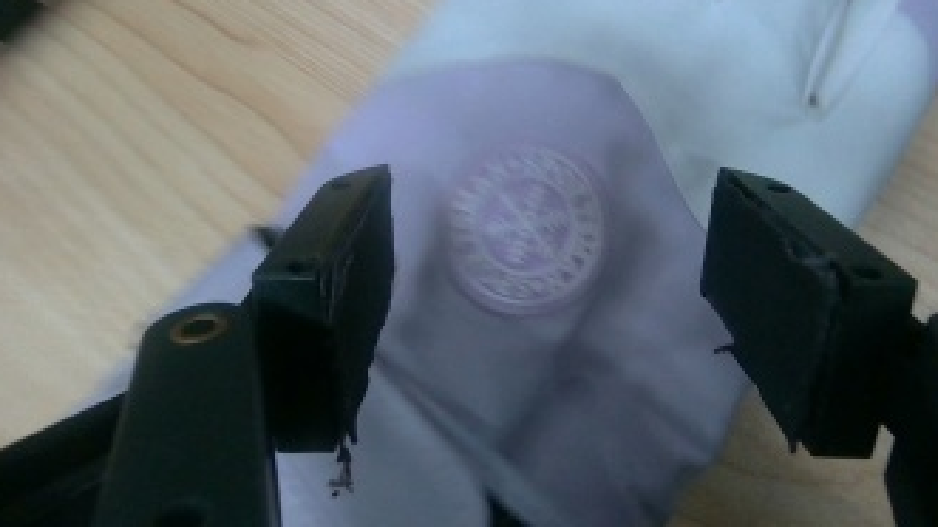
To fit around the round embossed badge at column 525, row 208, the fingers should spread 3 cm.
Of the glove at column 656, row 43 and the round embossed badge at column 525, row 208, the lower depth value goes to the round embossed badge.
